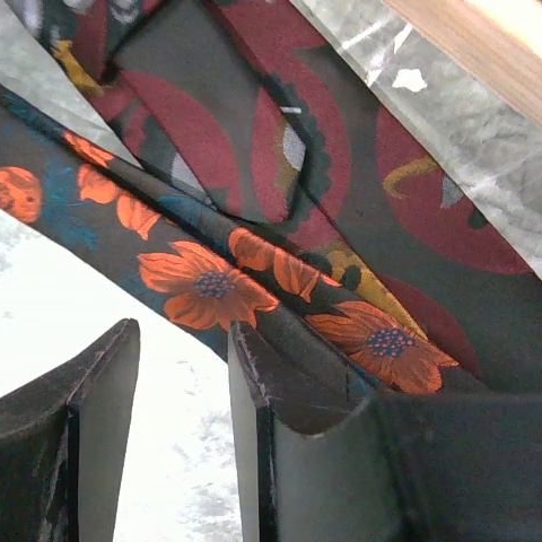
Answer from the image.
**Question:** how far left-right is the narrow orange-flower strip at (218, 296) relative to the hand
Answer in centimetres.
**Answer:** 1.1 cm right.

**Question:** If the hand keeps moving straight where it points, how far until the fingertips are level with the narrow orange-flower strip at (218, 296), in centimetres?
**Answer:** 1.5 cm.

